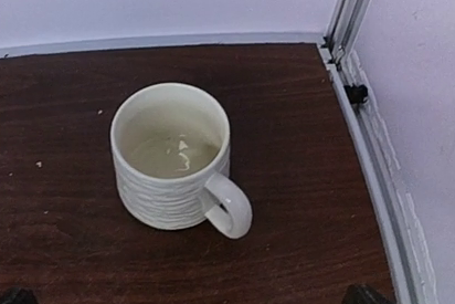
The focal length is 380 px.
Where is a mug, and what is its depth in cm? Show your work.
Position in the image: (169, 134)
Endpoints: (155, 85), (191, 226)
Size in the image = √((191 − 155)² + (226 − 85)²) = 146 px
True size ≈ 12.1 cm
Depth = focal length × true size ÷ size in the image = 380 × 12.1 ÷ 146 = 31.5 cm
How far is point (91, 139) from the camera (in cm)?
37.6
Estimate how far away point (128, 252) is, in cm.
30.5
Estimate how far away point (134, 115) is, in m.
0.300
